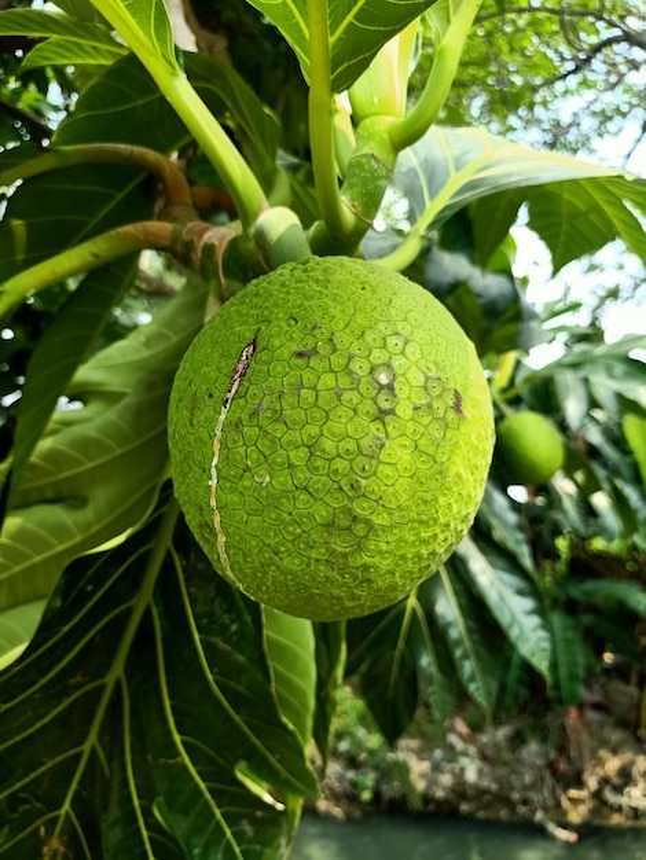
is the young fruit at <329, 438> thinner than 57mm across
Answer: no
So how long's the brown scar on fruit at <217, 438>?
Answer: 90mm
